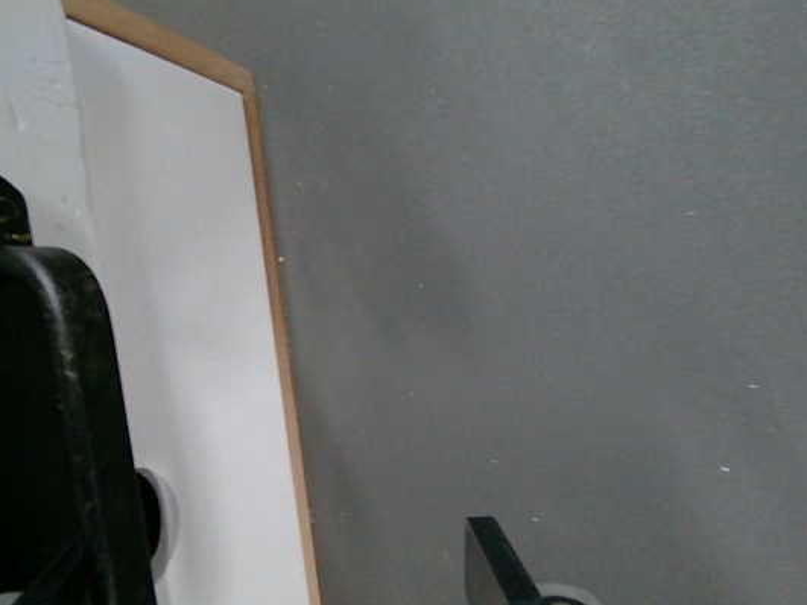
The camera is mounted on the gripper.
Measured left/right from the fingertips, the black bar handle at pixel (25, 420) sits 6cm left.
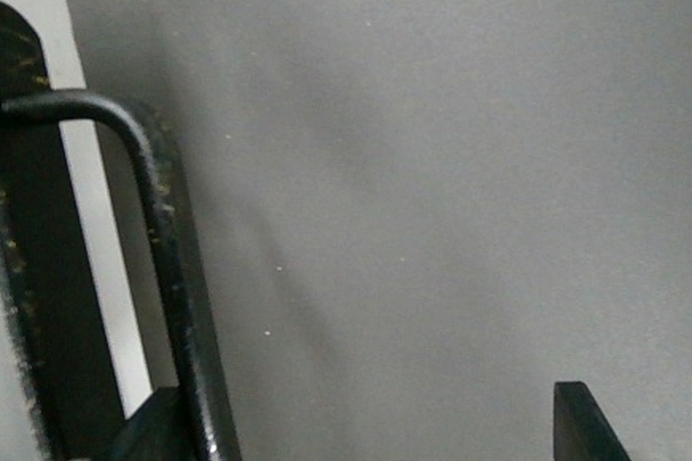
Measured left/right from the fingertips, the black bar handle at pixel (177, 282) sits 4cm left.
